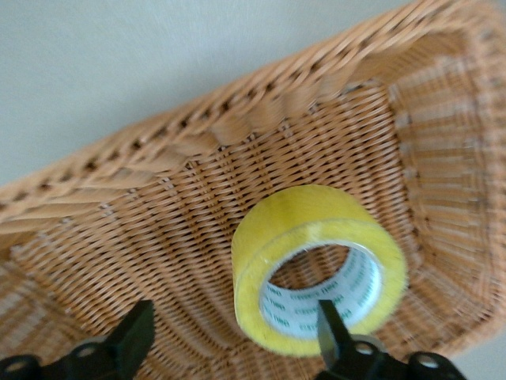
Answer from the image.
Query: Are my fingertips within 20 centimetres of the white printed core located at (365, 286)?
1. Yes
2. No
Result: 1.
